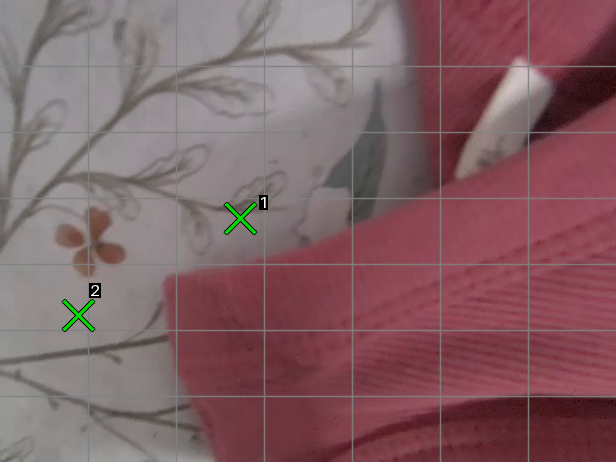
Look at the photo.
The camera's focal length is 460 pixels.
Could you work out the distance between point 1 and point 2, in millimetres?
37
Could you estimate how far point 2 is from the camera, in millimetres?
83
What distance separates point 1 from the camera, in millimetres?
91
